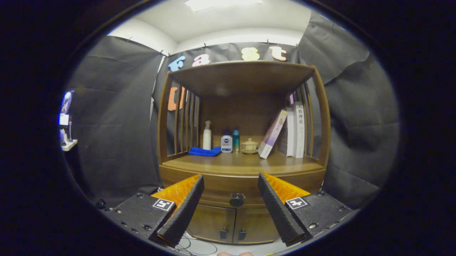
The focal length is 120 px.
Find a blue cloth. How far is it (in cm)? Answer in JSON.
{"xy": [197, 151], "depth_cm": 51.5}
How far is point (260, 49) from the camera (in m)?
1.004
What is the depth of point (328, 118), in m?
0.246
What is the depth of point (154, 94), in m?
1.020
